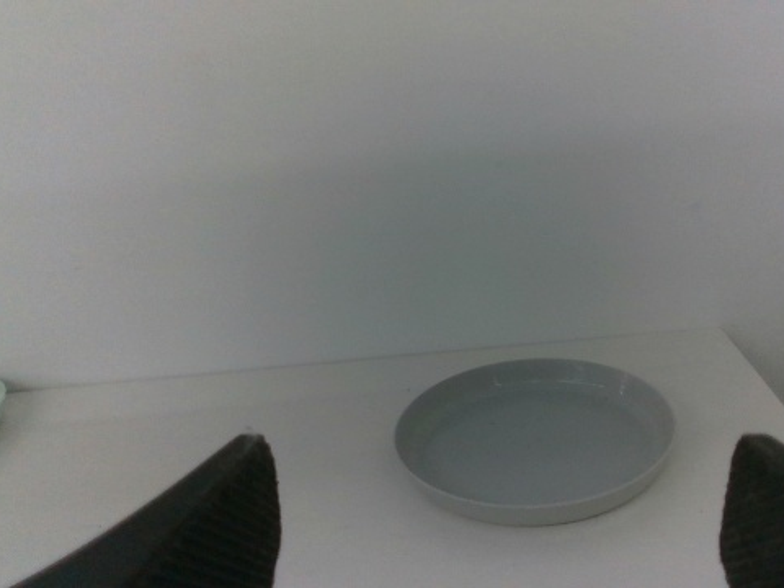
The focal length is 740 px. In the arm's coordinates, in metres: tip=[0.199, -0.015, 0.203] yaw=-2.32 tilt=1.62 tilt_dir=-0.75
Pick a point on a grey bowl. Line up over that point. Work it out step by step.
Grey bowl: at (534, 436)
Going straight down, the gripper lands: below the image
Offset right in the image ≈ 0.025 m
Offset up in the image ≈ 0.355 m
Image right, in the arm's axes = (cos(yaw), sin(yaw)) = (cos(-2.32), sin(-2.32)) = (-0.681, -0.732)
Image up, in the arm's axes = (-sin(yaw), cos(yaw)) = (0.732, -0.681)
Move = offset right × image right + offset up × image up = 0.025 × (-0.681, -0.732) + 0.355 × (0.732, -0.681) = (0.243, -0.260) m
New position = tip + move = (0.199, -0.015) + (0.243, -0.260) = (0.442, -0.275) m
Distance to move = √(0.243² + (-0.260)²) = 0.356 m
Lined up before moving (within 0.02 m)? 0.356 ≥ 0.02, so no
